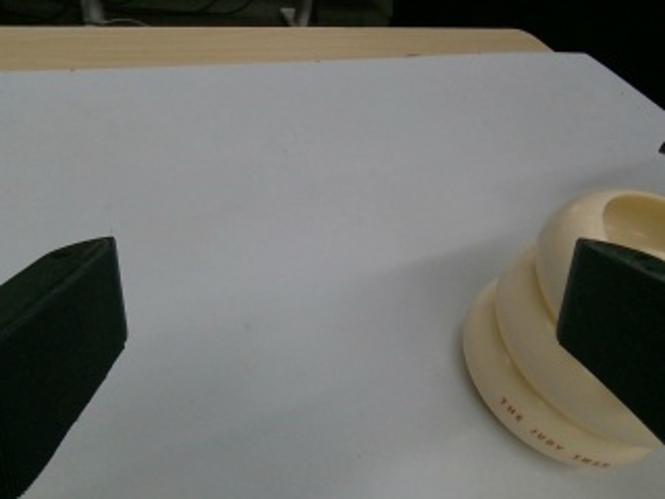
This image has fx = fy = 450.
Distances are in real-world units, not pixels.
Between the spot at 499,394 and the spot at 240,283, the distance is 13.8cm.
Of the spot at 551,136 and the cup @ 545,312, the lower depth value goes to the cup @ 545,312.
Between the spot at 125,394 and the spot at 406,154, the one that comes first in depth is the spot at 125,394.
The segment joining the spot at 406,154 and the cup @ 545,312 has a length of 19.1cm.
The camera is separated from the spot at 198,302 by 22.4cm.
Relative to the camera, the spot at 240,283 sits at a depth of 23.8cm.
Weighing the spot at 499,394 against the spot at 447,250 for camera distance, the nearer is the spot at 499,394.
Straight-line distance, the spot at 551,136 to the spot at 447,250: 21.3cm.
